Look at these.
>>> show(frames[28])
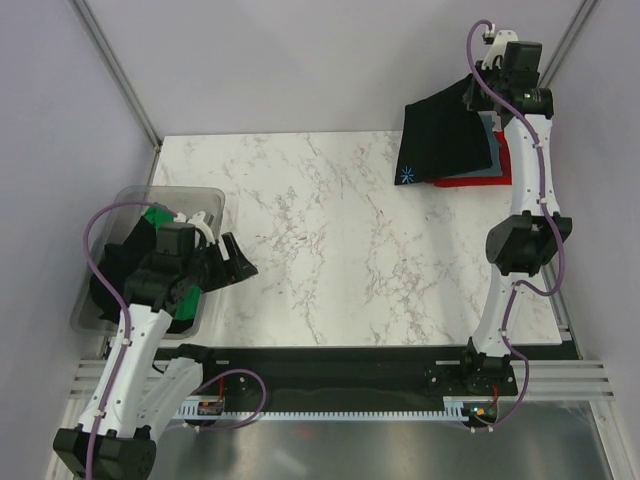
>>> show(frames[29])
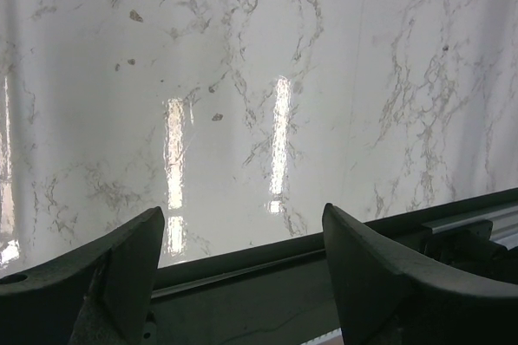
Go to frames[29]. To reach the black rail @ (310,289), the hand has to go right.
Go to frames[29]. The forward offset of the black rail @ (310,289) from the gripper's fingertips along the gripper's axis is 7.3 centimetres.
